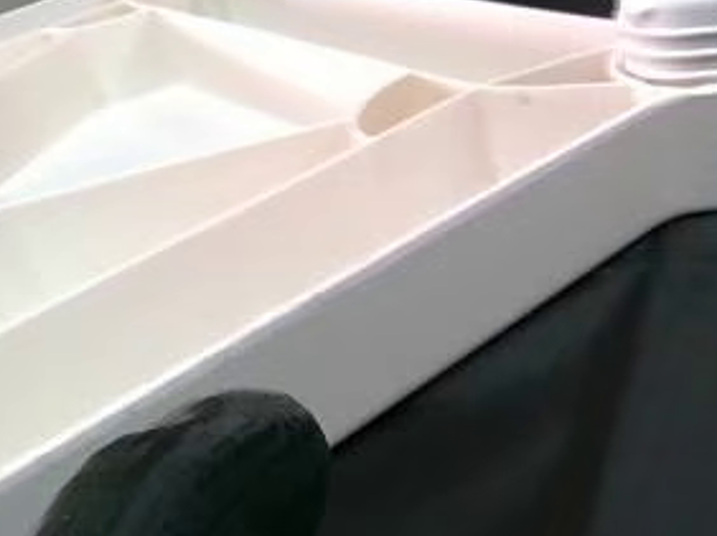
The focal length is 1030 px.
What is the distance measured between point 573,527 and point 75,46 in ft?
0.97

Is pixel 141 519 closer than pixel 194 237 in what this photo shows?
Yes

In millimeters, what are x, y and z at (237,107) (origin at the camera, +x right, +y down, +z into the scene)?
(-39, -53, 358)

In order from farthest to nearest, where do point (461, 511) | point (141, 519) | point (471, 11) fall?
1. point (471, 11)
2. point (461, 511)
3. point (141, 519)

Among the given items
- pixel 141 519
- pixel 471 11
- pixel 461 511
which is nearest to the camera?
pixel 141 519

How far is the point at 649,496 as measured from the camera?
160 mm

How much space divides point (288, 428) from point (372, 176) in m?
0.14

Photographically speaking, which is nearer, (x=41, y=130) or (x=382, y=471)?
(x=382, y=471)

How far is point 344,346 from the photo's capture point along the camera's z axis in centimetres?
18.9

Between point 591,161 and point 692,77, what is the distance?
0.03 metres

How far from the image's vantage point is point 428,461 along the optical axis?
0.594 feet

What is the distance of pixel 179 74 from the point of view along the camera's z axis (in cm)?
39.3

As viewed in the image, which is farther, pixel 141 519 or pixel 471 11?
pixel 471 11

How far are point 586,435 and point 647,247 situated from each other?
0.205 ft

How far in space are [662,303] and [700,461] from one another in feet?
0.15

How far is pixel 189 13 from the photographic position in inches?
16.85

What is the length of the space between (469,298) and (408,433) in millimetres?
30

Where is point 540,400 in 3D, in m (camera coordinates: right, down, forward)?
(0.034, 0.024, 0.188)

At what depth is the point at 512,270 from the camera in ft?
0.67

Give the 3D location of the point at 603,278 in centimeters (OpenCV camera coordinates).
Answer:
(5.3, 0.2, 21.7)

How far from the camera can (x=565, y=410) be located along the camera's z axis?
183 millimetres

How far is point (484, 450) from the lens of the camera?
0.18 meters

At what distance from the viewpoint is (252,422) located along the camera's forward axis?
3.60 inches
